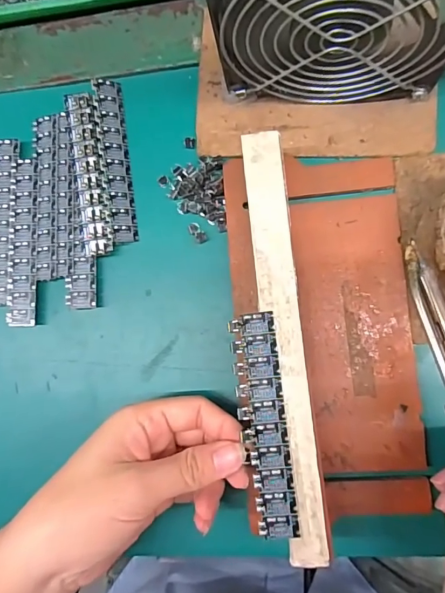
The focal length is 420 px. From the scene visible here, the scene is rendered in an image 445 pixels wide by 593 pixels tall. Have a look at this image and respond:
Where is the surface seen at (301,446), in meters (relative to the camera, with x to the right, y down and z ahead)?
(0.039, 0.074, 0.213)

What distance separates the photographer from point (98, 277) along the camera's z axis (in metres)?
0.27

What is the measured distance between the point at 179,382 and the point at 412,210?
0.570ft

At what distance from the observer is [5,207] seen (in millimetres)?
277

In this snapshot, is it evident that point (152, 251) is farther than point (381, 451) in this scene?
Yes

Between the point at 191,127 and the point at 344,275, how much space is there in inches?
5.32

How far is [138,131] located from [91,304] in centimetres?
11.7

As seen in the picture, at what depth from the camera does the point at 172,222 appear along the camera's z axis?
26.8 centimetres

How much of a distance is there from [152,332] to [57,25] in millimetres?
225

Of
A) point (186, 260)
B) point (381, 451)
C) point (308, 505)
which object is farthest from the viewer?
point (186, 260)

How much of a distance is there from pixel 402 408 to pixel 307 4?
20.6 centimetres

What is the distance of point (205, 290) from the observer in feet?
0.87

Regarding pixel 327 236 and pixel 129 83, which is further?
pixel 129 83

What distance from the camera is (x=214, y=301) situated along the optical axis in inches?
10.35

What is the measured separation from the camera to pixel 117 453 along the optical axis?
209 mm

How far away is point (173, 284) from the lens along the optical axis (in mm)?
268

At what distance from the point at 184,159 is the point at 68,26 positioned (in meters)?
0.13

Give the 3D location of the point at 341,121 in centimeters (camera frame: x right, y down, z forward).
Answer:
(7.3, -10.7, 25.8)

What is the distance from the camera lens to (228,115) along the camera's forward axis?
0.880 ft

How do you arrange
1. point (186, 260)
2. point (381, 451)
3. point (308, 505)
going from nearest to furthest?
point (308, 505), point (381, 451), point (186, 260)

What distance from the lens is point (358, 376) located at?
0.24 m

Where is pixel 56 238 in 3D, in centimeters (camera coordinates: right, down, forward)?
(-10.6, -3.8, 27.1)

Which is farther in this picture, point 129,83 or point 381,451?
point 129,83
